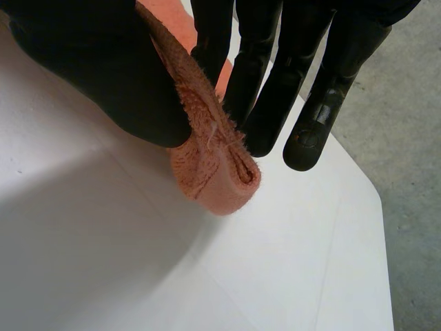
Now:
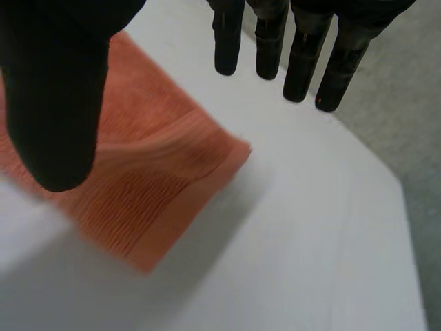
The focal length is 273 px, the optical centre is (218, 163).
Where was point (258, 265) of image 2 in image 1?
[249, 285]
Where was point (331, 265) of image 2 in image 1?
[316, 283]
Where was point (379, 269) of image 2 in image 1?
[358, 287]
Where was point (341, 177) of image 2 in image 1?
[329, 191]
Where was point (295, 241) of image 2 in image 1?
[284, 259]
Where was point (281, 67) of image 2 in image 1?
hidden
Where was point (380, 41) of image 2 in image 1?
[378, 57]
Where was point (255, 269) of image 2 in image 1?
[246, 289]
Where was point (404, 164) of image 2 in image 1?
[386, 179]
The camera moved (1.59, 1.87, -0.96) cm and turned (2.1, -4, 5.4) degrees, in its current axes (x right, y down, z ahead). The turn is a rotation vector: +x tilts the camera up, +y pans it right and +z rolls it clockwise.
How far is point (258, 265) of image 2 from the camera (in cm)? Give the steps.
Same point in image 1: (249, 285)
Lens distortion: small
Without the rotation = (249, 285) rotated by (-2.1, 4, -5.4) degrees = (281, 294)
Parallax in y = 294 - 265 = 29 px
Pixels from centre = 294 - 163 = 131 px
Depth = (focal length * move down - pixels from centre * move ahead) / parallax = (273 * 1.87 - 131 * (-0.96)) / 29 = (510.51 - (-125.76)) / 29 = 636.27 / 29 = 21.9 cm
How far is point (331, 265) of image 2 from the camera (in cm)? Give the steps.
Same point in image 1: (316, 283)
Lens distortion: small
Without the rotation = (316, 283) rotated by (-2.1, 4, -5.4) degrees = (352, 288)
Parallax in y = 288 - 265 = 23 px
Pixels from centre = 288 - 163 = 125 px
Depth = (focal length * move down - pixels from centre * move ahead) / parallax = (273 * 1.87 - 125 * (-0.96)) / 23 = (510.51 - (-120)) / 23 = 630.51 / 23 = 27.4 cm
